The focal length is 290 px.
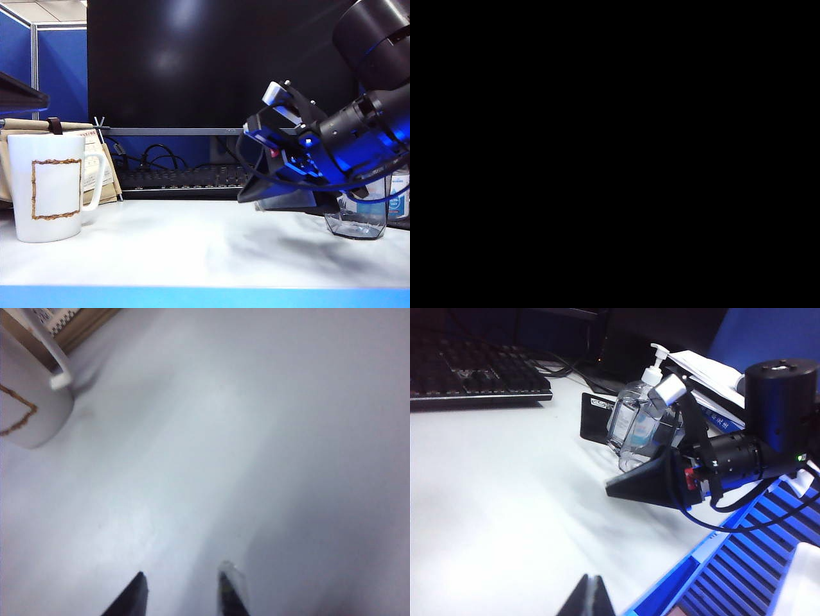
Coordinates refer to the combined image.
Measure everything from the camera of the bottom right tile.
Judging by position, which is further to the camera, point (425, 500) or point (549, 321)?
point (549, 321)

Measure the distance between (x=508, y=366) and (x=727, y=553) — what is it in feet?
2.81

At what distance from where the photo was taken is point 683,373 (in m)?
0.66

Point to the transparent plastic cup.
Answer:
(629, 439)

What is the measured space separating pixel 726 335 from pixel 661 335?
0.710 feet

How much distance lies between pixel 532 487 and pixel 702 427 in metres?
0.20

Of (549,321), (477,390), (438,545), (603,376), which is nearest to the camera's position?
(438,545)

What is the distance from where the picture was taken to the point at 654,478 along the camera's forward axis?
0.29m

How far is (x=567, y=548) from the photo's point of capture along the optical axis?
291mm

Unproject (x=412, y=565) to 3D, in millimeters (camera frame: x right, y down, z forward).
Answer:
(-162, 79, 225)

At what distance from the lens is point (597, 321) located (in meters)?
0.67

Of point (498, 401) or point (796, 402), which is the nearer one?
point (796, 402)

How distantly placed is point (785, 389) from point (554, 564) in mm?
260

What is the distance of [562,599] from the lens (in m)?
0.25

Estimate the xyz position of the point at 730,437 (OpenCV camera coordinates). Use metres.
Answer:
(0.114, -0.026, 0.301)

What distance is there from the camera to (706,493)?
273 millimetres

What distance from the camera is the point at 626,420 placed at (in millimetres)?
487

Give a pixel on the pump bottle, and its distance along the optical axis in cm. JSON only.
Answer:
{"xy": [651, 380], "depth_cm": 47.6}

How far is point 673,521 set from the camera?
1.272 feet
